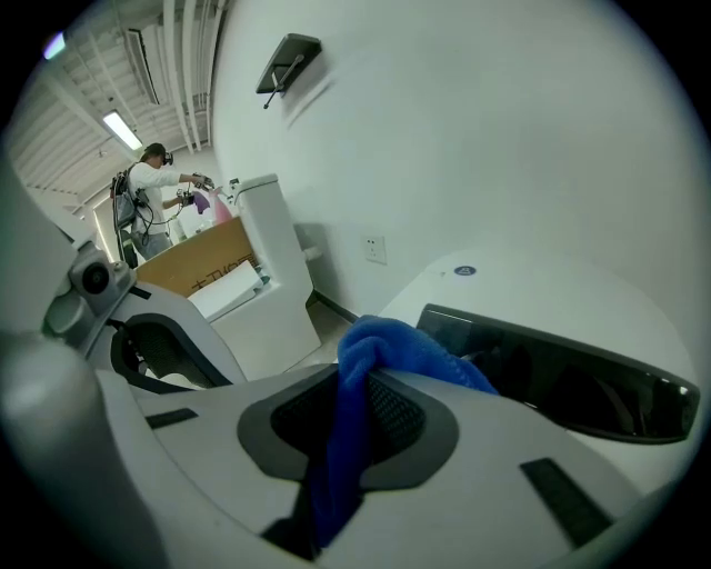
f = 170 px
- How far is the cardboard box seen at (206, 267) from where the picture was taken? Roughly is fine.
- 65 cm
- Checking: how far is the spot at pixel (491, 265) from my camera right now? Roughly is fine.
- 15 cm
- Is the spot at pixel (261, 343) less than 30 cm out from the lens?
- No
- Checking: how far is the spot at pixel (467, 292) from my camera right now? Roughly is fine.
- 13 cm
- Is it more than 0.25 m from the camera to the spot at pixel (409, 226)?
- Yes
